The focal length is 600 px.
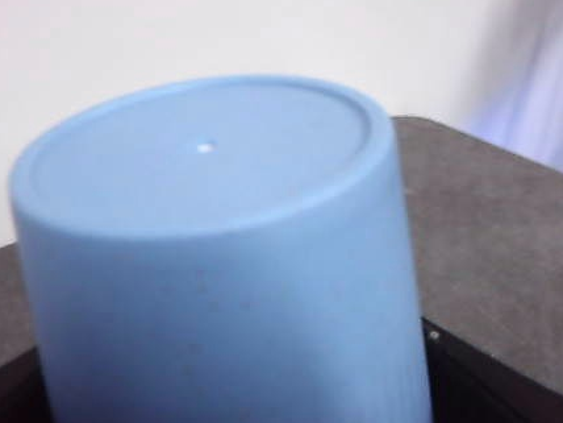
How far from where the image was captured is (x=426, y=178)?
77.7 centimetres

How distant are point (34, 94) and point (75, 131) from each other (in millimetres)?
526

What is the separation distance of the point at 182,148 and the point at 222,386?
0.035m

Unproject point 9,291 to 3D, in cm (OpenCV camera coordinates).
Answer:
(-26.3, 7.8, 56.6)

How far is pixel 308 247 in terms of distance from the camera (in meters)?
0.075

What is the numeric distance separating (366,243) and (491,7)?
3.080ft

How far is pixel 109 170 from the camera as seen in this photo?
8.4 centimetres

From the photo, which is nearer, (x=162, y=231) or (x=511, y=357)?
(x=162, y=231)

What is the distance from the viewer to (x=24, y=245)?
0.265ft

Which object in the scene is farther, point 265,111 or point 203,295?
point 265,111

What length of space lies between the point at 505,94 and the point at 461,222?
440 millimetres

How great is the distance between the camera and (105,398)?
79 mm

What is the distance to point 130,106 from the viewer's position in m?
0.101

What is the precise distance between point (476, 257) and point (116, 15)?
17.34 inches

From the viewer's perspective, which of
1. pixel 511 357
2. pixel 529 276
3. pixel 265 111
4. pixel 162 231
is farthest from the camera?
pixel 529 276

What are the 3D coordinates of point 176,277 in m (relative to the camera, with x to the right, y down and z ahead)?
(-0.013, 0.008, 0.071)

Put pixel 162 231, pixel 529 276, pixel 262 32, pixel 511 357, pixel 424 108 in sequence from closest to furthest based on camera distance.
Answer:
pixel 162 231 → pixel 511 357 → pixel 529 276 → pixel 262 32 → pixel 424 108

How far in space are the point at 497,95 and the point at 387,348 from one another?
102.3 centimetres

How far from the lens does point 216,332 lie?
7.4 centimetres

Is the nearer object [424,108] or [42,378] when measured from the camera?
[42,378]

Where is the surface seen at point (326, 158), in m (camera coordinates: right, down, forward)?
(0.006, -0.007, 0.082)

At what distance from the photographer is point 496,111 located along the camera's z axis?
104.5 cm

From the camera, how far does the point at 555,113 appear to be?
116.0cm
